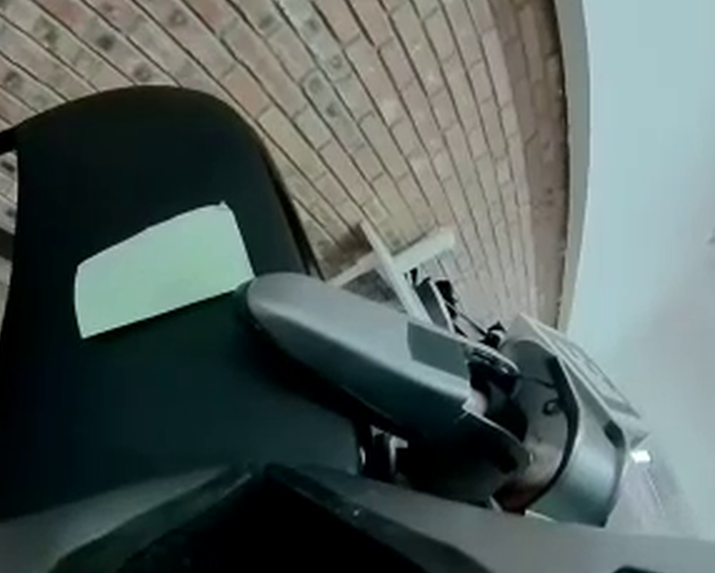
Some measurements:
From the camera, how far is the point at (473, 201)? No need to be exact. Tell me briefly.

About 122 cm.

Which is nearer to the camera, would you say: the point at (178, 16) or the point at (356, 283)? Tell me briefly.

The point at (178, 16).

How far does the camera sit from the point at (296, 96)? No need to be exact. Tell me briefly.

Somewhere near 72 cm.

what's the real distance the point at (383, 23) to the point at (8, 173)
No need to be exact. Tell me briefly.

About 83 cm.

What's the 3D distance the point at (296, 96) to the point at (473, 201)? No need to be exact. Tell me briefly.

It's about 71 cm.

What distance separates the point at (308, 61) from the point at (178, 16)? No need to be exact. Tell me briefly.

Roughly 26 cm.

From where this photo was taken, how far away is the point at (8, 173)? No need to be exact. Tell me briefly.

It's roughly 54 cm from the lens.

